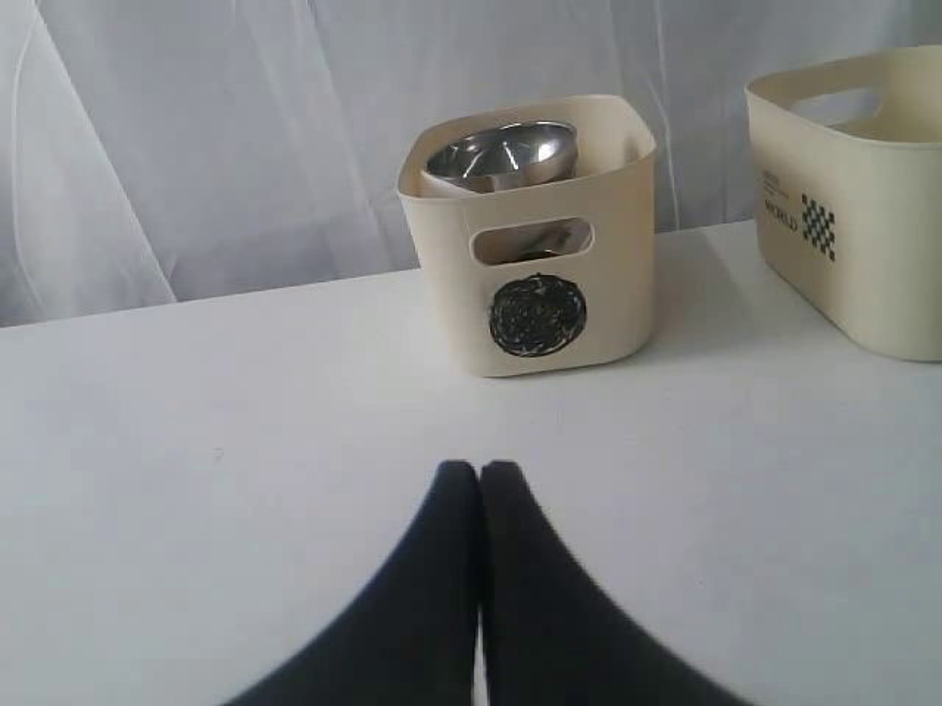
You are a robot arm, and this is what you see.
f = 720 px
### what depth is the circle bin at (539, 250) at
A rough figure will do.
0.50 m

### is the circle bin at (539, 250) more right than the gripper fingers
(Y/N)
Y

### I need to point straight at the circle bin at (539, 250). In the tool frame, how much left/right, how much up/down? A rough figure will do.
right 0.05 m / down 0.06 m

